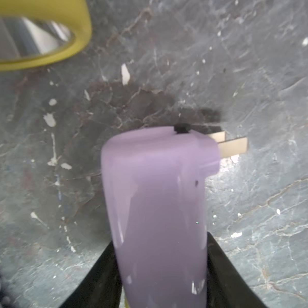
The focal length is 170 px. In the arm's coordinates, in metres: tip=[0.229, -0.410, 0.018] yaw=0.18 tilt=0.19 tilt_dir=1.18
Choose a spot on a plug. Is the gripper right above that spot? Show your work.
Plug: pixel (232, 145)
Where the gripper would land: (162, 242)
Error right in the picture ≈ 0.033 m
Error up in the picture ≈ 0.053 m
Picture right, in the arm's axes = (cos(yaw), sin(yaw)) = (cos(0.18), sin(0.18)) = (0.984, 0.179)
Picture up, in the arm's axes = (-sin(yaw), cos(yaw)) = (-0.179, 0.984)
Move = error right · picture right + error up · picture up = 0.033 · (0.984, 0.179) + 0.053 · (-0.179, 0.984) = (0.023, 0.058) m
Target = tip + move = (0.229, -0.410) + (0.023, 0.058) = (0.252, -0.352) m
Distance to move = √(0.023² + 0.058²) = 0.062 m
Lined up (within 0.02 m)? 0.062 ≥ 0.02, so no
